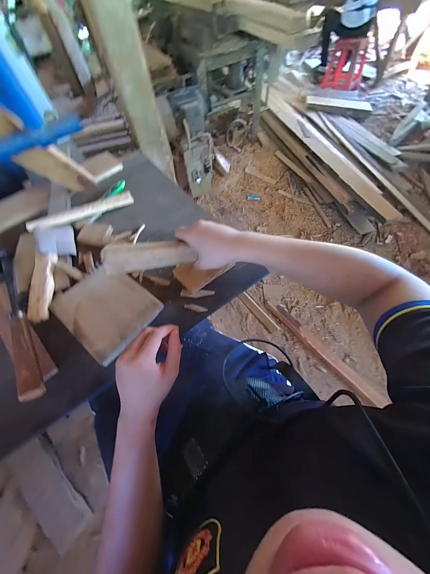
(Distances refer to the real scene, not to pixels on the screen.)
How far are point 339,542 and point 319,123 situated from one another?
2.426 m

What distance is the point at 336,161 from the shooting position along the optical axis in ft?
4.814

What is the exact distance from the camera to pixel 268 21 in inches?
43.56

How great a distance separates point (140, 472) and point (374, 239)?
1.649m

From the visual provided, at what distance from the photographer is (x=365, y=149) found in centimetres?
165.5

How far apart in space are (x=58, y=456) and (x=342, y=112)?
9.531ft

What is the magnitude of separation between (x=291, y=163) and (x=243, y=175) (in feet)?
1.228

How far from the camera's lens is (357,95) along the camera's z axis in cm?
204.5

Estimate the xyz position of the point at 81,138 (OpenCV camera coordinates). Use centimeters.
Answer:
(-94.5, -104.5, 157.4)

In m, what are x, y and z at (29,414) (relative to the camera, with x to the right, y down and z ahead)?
(-0.305, 0.210, 0.368)

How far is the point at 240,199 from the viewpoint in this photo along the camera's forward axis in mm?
1662

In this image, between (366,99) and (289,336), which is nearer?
(289,336)

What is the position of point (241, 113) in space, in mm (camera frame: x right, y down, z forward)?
(197, -1309, 1682)

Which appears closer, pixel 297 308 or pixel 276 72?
pixel 297 308

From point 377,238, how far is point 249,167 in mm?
1036

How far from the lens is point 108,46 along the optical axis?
2.664 feet

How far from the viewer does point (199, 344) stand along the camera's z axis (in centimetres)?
54.8

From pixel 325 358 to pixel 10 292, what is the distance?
1163 mm

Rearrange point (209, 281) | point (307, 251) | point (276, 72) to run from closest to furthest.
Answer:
point (307, 251)
point (209, 281)
point (276, 72)

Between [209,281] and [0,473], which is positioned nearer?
[209,281]

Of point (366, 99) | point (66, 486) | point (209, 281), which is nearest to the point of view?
point (209, 281)

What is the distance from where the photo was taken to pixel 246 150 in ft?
5.918

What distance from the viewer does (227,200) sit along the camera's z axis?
165.6 cm
